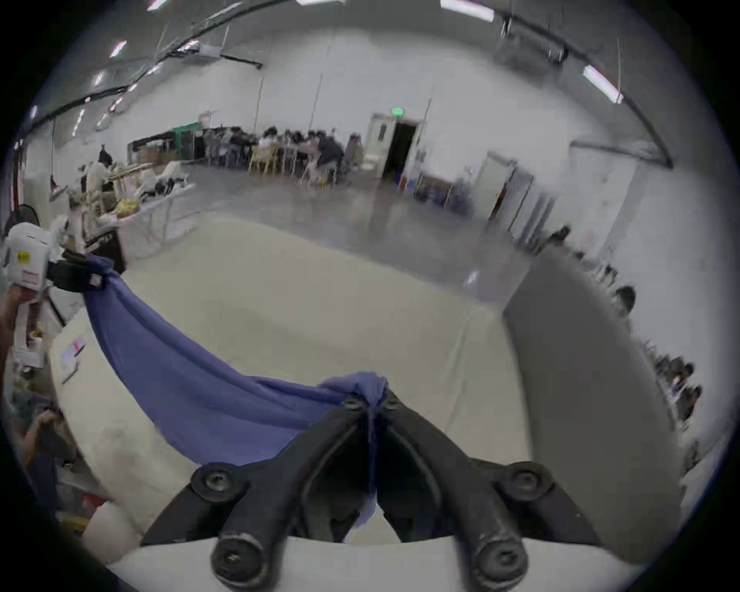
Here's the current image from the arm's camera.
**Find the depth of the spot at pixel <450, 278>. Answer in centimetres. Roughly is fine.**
Approximately 252 centimetres.

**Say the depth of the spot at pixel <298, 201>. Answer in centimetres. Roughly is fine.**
It's roughly 321 centimetres from the lens.

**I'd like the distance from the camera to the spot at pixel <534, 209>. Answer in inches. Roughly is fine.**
I'd estimate 174 inches.

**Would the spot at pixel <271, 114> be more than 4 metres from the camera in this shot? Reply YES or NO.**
YES

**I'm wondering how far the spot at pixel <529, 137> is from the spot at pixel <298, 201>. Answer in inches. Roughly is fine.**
Approximately 254 inches.

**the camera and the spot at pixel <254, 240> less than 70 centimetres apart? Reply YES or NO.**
NO

